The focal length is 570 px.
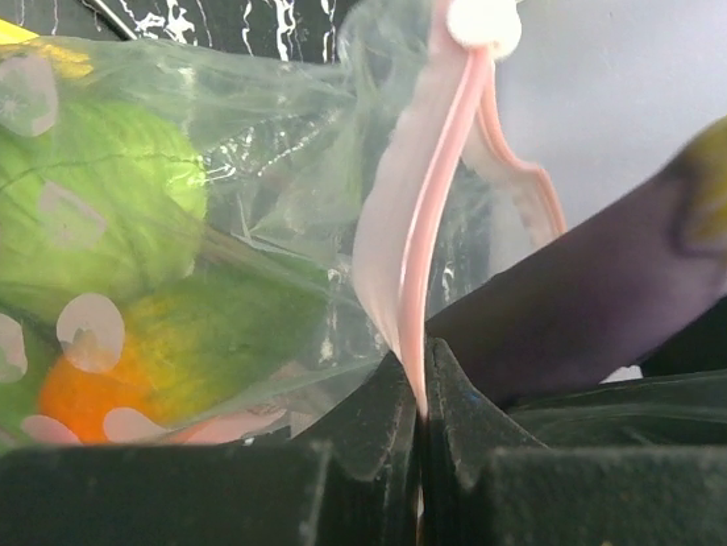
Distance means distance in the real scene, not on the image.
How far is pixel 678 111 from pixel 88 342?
0.727 m

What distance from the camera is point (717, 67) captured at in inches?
25.97

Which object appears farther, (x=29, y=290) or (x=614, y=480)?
(x=29, y=290)

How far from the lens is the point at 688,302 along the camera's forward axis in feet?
0.396

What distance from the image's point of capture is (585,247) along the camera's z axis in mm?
132

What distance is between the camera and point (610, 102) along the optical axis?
2.425 feet

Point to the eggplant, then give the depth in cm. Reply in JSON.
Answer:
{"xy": [660, 267], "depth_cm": 11.8}

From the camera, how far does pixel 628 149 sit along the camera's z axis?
28.76 inches

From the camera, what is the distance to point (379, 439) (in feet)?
0.267

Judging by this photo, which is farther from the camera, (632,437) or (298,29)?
(298,29)

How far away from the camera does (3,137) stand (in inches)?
8.66

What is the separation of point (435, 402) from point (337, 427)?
0.065 feet

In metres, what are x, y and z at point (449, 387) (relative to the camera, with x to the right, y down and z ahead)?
(0.016, 0.021, 0.105)

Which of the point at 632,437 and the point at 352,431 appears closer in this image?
the point at 352,431

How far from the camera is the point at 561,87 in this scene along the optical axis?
0.778m

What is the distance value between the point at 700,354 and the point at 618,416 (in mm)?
47

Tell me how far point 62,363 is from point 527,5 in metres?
0.787

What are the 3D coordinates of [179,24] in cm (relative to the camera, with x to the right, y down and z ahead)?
(-12.2, -16.7, 40.0)
